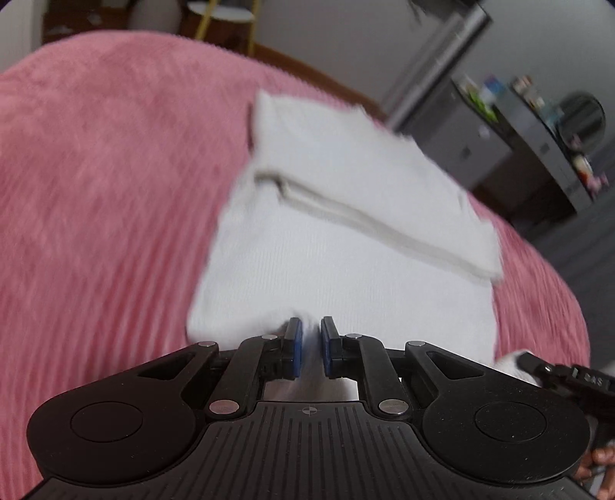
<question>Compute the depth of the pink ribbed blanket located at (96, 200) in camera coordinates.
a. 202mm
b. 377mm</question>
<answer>a.</answer>
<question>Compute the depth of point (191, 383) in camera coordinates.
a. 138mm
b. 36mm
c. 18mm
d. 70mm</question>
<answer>d.</answer>
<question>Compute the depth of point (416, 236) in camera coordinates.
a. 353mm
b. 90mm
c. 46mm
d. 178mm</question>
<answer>a.</answer>
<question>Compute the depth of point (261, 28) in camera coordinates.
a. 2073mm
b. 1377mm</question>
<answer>b.</answer>
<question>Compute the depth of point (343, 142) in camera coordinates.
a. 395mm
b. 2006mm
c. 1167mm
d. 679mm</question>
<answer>a.</answer>
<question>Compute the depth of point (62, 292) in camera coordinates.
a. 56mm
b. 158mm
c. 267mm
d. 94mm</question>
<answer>b.</answer>
